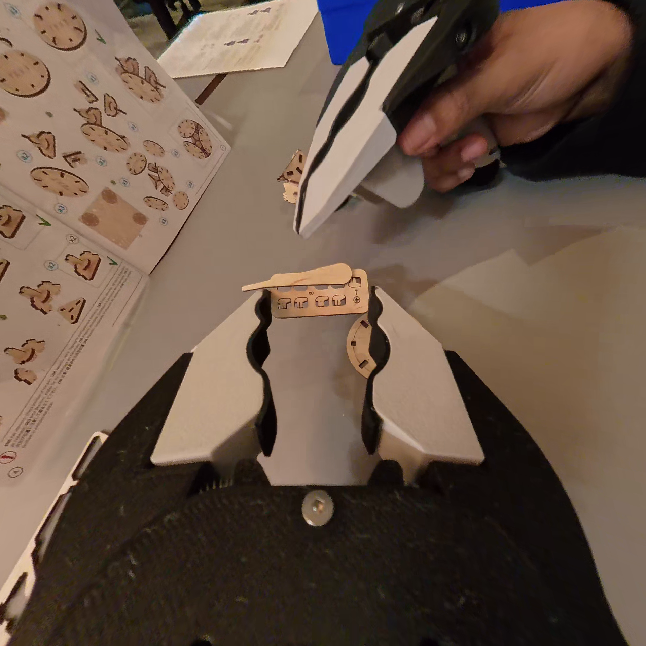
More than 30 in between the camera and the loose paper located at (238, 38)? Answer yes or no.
no

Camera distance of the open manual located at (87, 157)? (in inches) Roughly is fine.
9 in

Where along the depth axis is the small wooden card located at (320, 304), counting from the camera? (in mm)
150 mm

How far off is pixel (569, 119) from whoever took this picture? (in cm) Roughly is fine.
16 cm

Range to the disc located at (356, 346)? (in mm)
185 mm

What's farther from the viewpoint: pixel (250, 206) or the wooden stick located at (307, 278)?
pixel (250, 206)

